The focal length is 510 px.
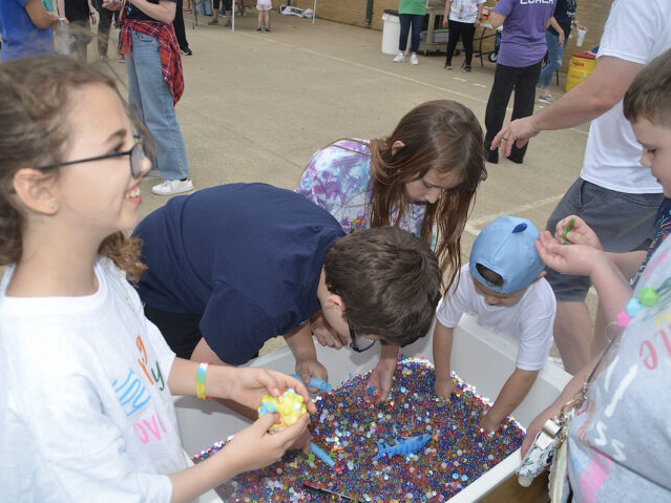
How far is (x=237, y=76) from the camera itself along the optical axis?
6573mm

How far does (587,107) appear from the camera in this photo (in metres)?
1.76

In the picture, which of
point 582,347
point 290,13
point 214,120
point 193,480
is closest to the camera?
point 193,480

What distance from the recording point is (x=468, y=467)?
1740 mm

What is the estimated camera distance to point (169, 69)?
3.10 meters

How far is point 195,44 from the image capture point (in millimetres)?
8307

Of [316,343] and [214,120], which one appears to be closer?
[316,343]

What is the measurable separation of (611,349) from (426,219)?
98 cm

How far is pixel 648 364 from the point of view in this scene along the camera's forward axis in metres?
0.70

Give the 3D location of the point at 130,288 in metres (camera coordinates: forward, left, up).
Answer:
(1.07, 0.43, -0.08)

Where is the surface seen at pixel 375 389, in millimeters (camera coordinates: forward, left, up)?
(2010, -156, -541)

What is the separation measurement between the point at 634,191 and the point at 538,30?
295cm

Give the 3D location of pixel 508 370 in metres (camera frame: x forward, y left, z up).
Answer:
(1.87, -0.63, -0.43)

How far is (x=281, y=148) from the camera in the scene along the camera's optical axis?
4374 mm

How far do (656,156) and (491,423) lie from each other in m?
1.12

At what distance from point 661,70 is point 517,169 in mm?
3500

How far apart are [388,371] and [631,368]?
1.25m

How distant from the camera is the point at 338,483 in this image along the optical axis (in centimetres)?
164

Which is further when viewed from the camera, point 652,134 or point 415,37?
point 415,37

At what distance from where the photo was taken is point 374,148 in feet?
5.77

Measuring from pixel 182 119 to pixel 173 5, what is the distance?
2028 millimetres

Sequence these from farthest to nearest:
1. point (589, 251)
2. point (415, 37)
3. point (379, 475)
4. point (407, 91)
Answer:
1. point (415, 37)
2. point (407, 91)
3. point (379, 475)
4. point (589, 251)

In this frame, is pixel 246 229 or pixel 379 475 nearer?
pixel 246 229
